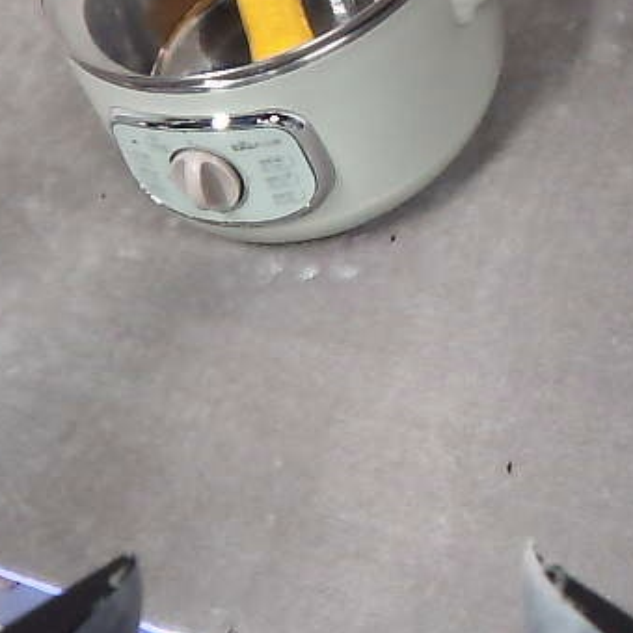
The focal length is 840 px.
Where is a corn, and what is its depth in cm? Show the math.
Pixel: (269, 12)
Edge pixels: (240, 18), (301, 1)
Span in pixels = √((301 - 240)² + (18 - 1)²) = 63 px
Real span ≈ 3.7 cm
Depth = focal length · real span / span in pixels = 840 · 3.7 / 63 = 49.3 cm
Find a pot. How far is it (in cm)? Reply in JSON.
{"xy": [349, 99], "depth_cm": 40.9}
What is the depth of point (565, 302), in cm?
44.9
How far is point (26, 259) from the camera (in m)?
0.566
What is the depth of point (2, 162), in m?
0.617
